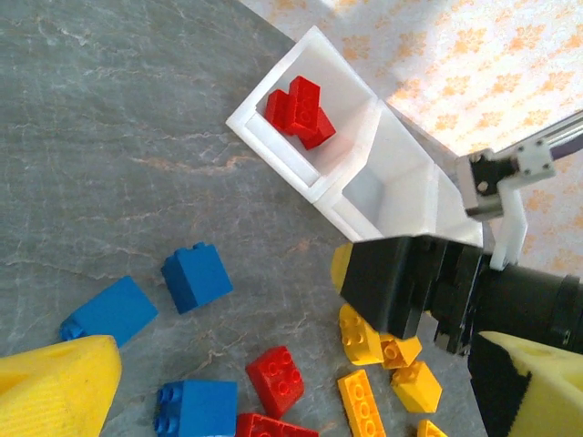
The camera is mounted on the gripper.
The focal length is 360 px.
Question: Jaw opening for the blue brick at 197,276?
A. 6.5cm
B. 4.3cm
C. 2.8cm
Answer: B

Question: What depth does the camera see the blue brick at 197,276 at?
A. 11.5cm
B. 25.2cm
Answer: B

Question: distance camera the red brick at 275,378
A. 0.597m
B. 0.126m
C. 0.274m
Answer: C

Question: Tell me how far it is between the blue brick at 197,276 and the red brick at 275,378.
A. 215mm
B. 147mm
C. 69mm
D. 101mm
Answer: D

